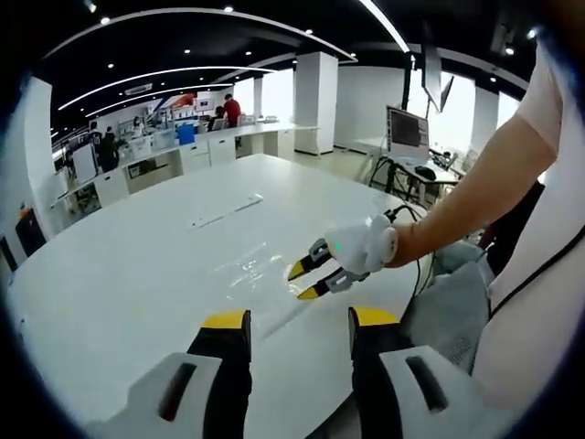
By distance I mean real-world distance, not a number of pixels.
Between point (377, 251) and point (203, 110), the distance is 601.3 cm.
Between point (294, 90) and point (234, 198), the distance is 505.3 cm.
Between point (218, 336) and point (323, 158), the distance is 432.5 cm.
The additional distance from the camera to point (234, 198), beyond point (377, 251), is 53.0 cm.
